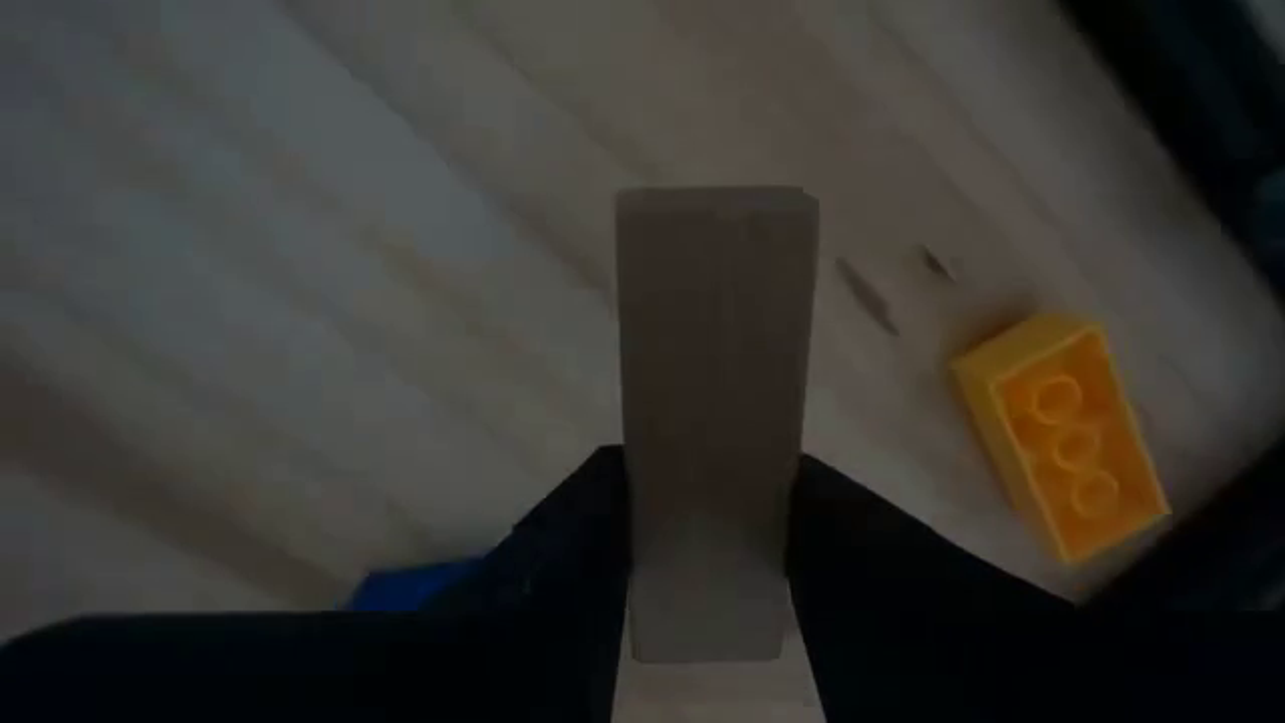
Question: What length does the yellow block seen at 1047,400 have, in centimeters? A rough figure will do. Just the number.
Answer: 7

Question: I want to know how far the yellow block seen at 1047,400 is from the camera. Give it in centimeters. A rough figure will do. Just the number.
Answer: 17

